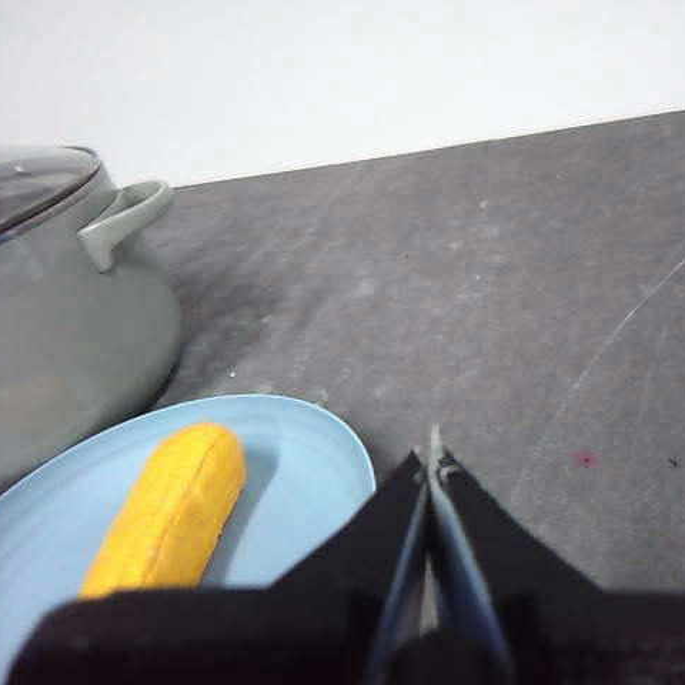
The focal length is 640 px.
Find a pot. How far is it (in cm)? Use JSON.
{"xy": [72, 307], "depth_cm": 32.6}
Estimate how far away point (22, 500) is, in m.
0.313
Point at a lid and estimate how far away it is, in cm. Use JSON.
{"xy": [46, 174], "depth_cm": 43.7}
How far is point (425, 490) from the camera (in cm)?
11.0
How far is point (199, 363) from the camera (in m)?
0.439
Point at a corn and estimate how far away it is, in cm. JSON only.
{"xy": [164, 534], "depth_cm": 25.3}
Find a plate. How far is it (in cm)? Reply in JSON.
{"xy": [30, 545], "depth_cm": 30.3}
